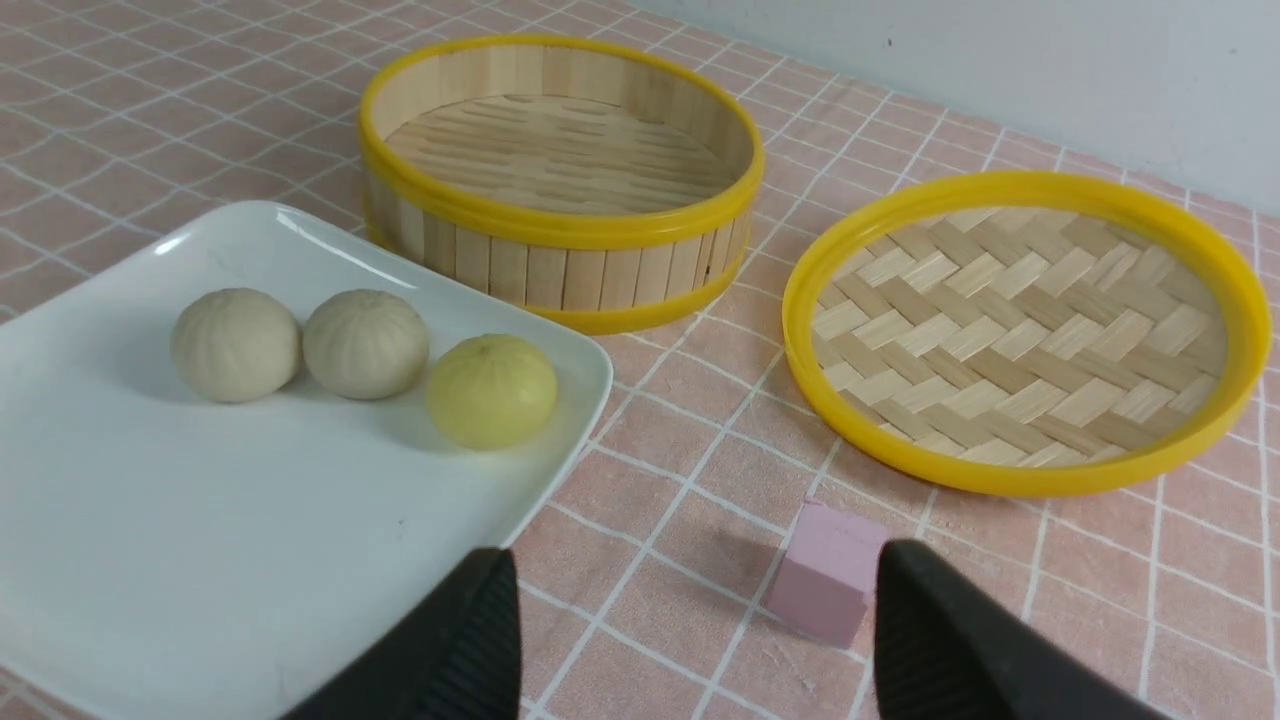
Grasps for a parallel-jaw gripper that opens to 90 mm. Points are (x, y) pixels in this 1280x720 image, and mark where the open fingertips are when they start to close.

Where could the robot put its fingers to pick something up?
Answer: [[292, 420], [299, 311]]

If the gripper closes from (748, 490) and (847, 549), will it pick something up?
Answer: No

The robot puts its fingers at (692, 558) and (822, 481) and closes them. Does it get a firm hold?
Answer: No

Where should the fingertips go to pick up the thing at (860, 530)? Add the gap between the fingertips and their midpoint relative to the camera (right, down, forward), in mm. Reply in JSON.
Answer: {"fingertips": [[753, 558], [878, 607]], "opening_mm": 51, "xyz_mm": [60, 81, 354]}

